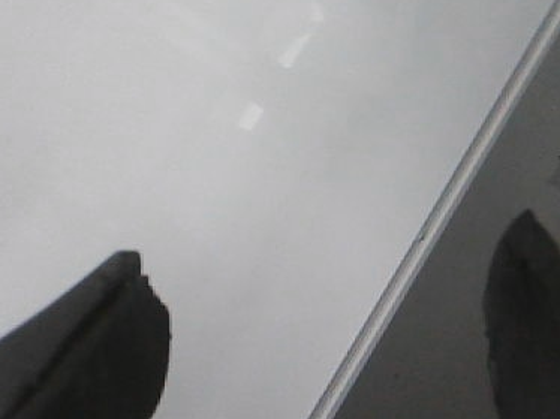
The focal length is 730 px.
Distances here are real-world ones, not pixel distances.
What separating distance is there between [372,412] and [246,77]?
2.789 ft

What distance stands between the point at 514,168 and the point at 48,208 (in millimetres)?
915

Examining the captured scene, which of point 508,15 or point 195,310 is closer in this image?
point 195,310

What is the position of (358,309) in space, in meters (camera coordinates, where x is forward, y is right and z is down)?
(0.421, 0.045, 0.056)

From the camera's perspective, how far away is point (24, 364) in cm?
8.5

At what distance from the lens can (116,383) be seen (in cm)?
9.9

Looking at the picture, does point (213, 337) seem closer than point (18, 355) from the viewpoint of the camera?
No

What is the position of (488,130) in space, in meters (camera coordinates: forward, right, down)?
(0.422, 0.122, -0.046)

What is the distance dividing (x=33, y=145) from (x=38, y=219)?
3.0cm

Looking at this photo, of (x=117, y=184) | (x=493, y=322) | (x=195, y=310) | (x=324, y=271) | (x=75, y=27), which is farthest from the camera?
(x=324, y=271)

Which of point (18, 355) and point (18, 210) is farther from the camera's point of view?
point (18, 210)

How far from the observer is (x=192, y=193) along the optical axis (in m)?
0.33

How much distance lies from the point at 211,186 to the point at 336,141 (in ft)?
0.23

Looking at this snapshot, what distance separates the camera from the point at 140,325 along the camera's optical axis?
0.350 feet

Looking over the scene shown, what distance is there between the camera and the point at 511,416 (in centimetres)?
11.0

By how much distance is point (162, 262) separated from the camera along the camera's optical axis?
334 mm

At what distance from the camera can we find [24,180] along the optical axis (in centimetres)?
28.3

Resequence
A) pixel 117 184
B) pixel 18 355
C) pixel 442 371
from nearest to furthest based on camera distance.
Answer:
pixel 18 355, pixel 117 184, pixel 442 371

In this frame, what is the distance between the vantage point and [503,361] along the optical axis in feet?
0.37

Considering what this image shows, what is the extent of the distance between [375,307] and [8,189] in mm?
223

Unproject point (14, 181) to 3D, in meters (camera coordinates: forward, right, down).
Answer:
(0.281, -0.098, -0.011)

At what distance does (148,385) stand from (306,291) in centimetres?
28.3

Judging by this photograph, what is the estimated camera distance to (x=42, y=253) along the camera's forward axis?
29.9 cm
